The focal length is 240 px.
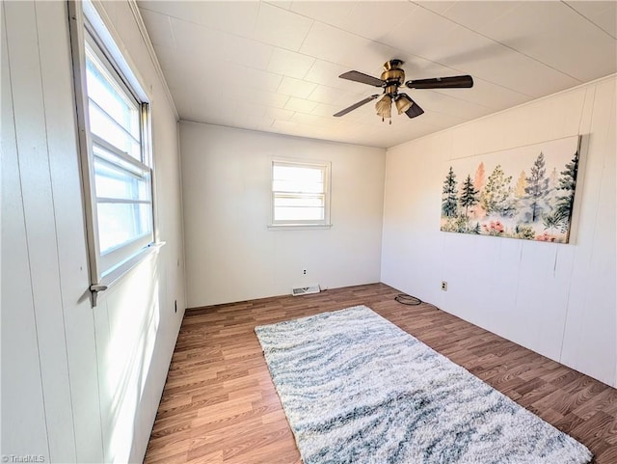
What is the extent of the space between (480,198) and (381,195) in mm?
1725

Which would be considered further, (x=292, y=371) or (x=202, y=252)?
(x=202, y=252)

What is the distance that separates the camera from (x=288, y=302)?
11.5 feet

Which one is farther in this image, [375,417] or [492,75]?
[492,75]

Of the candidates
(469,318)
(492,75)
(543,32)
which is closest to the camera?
(543,32)

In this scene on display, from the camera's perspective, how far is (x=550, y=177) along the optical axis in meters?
2.19

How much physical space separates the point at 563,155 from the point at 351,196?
2.53m

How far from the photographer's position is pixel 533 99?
2293 mm

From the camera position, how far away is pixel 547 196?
222cm

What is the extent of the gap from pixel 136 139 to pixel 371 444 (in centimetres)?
239

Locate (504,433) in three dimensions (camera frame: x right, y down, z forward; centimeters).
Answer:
(122, 126, 147)

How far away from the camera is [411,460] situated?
4.31 feet

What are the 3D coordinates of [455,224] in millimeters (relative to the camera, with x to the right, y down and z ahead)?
(1923, -101, 3078)

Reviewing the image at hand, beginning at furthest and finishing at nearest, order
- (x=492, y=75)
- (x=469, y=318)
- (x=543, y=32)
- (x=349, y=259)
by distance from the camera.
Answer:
(x=349, y=259)
(x=469, y=318)
(x=492, y=75)
(x=543, y=32)

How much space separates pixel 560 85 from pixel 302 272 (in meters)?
3.50

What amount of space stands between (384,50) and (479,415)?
258cm

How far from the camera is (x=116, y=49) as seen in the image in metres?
1.06

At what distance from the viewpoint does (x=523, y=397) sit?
178 centimetres

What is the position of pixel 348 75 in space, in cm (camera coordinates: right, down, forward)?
(26, -103, 156)

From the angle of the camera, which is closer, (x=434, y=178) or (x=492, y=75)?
(x=492, y=75)

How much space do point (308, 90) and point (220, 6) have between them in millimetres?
1015

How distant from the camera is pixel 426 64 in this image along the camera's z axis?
1777 mm

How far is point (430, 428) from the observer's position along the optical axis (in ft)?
4.91
